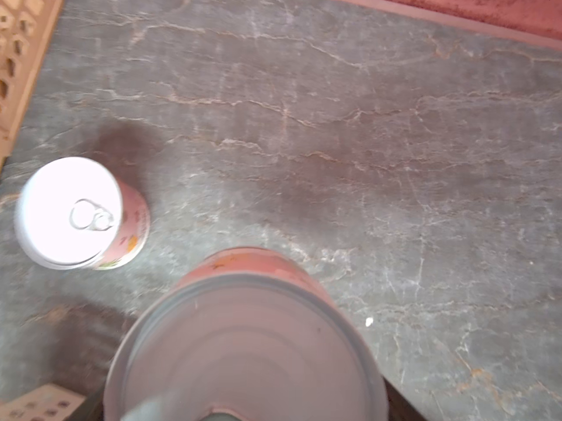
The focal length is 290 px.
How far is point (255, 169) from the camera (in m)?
0.274
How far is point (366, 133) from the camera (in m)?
0.276
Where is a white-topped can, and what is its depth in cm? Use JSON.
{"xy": [82, 224], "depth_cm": 21.0}
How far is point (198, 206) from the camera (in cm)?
27.1
